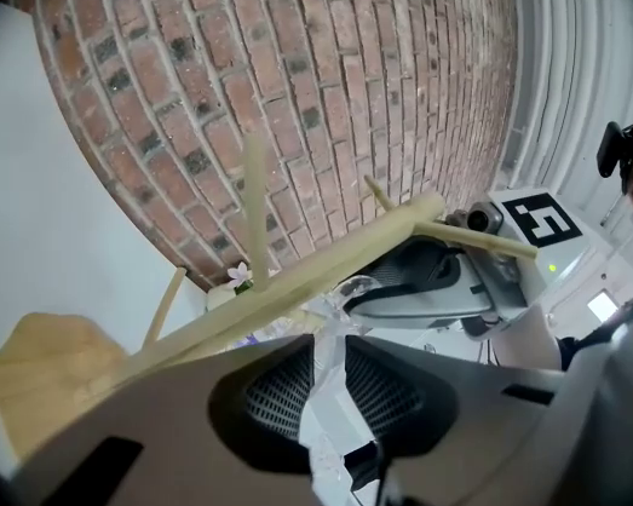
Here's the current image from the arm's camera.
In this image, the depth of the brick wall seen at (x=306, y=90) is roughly 27.8 cm.
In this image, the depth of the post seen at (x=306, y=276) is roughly 9.8 cm.
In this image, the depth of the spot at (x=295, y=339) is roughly 9.6 cm.
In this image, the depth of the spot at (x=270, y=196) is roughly 39.0 cm.
